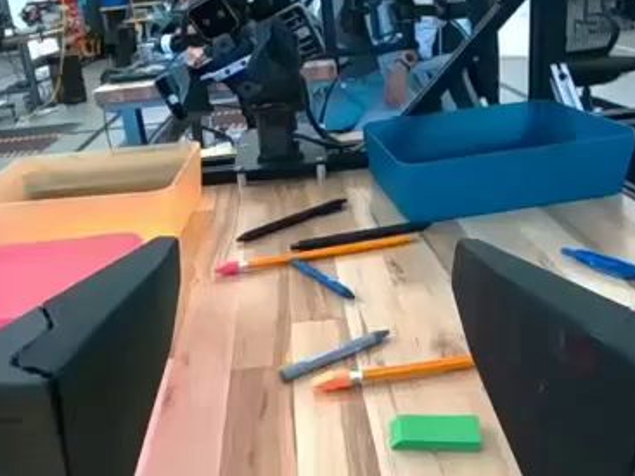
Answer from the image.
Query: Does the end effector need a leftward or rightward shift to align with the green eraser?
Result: right
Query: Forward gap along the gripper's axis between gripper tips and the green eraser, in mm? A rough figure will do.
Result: approximately 150 millimetres
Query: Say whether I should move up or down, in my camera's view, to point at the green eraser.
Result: down
